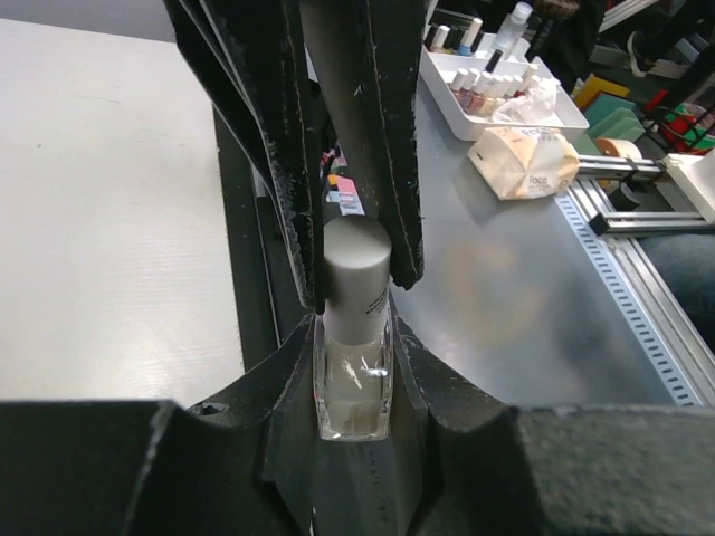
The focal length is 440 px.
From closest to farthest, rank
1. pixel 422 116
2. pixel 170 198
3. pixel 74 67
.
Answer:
pixel 170 198 < pixel 74 67 < pixel 422 116

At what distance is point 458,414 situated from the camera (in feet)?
0.24

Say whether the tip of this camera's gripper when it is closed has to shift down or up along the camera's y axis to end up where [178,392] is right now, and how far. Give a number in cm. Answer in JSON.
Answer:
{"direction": "down", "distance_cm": 8.3}

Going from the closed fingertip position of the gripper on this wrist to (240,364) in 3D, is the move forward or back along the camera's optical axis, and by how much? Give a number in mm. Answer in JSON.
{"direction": "forward", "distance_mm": 251}

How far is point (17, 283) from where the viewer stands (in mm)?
376

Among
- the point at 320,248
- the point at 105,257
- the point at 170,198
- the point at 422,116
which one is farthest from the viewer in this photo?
the point at 422,116

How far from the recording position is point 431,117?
0.70m

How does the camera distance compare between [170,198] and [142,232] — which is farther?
[170,198]

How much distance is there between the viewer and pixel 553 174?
0.64 meters

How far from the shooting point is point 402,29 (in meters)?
0.07

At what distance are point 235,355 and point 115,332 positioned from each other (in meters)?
0.10

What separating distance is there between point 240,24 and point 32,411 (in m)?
0.06

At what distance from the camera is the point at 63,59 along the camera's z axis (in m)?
0.53

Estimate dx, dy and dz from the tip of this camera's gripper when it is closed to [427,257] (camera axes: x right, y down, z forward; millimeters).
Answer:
(84, -38, 386)

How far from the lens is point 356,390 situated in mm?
110

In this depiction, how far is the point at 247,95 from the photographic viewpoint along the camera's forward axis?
0.233ft

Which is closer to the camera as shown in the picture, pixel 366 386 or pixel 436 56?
pixel 366 386

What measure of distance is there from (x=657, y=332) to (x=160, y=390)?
2.012ft

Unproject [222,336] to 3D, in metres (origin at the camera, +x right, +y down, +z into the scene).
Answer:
(-0.128, 0.058, 0.409)

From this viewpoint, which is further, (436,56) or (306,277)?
(436,56)

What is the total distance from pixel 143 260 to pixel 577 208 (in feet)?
2.02

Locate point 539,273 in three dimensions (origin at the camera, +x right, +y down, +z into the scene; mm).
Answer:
(238, -2, 582)

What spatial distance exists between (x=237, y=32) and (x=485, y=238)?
21.78 inches

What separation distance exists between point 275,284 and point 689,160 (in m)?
0.79

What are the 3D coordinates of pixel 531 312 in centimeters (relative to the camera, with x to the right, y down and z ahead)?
(21.2, 4.6, 54.0)

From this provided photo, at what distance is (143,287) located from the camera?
410 millimetres

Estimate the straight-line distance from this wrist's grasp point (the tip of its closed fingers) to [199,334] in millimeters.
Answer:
295
